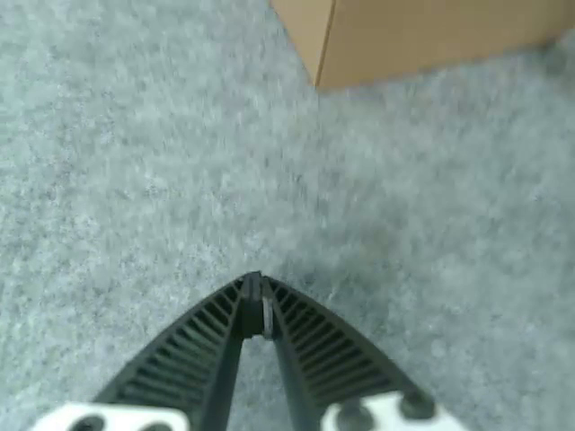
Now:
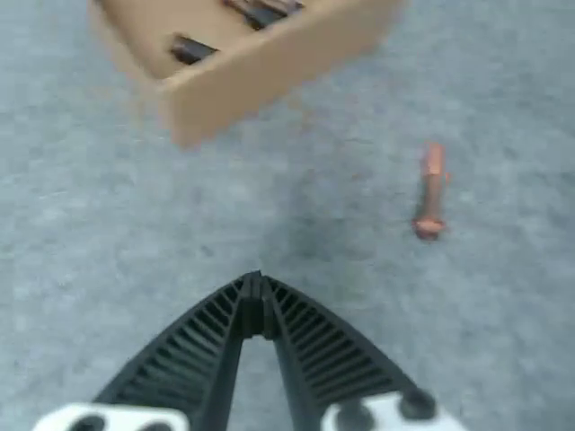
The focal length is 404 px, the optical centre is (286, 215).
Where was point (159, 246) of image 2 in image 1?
[264, 183]
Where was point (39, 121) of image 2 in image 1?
[170, 23]
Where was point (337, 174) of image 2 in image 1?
[491, 168]
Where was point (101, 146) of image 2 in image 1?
[228, 65]
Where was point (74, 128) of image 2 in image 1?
[204, 40]
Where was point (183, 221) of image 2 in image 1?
[298, 165]
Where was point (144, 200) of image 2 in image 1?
[259, 130]
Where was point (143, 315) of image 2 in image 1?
[226, 253]
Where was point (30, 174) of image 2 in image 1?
[144, 69]
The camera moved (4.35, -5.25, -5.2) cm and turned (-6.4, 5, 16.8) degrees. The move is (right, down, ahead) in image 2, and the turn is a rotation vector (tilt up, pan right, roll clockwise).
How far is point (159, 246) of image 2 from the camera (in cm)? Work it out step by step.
Match in image 1: (264, 183)
Lens distortion: small
With the camera's turn undone = (264, 183) rotated by (6.4, -5, -16.8) degrees = (213, 150)
Shift in y = 150 - 246 = -96 px
Pixels from centre = 150 - 215 = -65 px
Depth = (focal length · move down - pixels from centre · move ahead) / shift = (404 · (-5.25) - (-65) · (-5.2)) / (-96) = (-2121 - 338) / (-96) = -2459 / (-96) = 25.6 cm
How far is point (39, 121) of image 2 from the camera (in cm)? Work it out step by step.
Match in image 1: (170, 23)
Lens distortion: small
With the camera's turn undone = (170, 23) rotated by (6.4, -5, -16.8) degrees = (60, 9)
Shift in y = 9 - 121 = -112 px
Pixels from centre = 9 - 215 = -206 px
Depth = (focal length · move down - pixels from centre · move ahead) / shift = (404 · (-5.25) - (-206) · (-5.2)) / (-112) = (-2121 - 1071.2) / (-112) = -3192.2 / (-112) = 28.5 cm
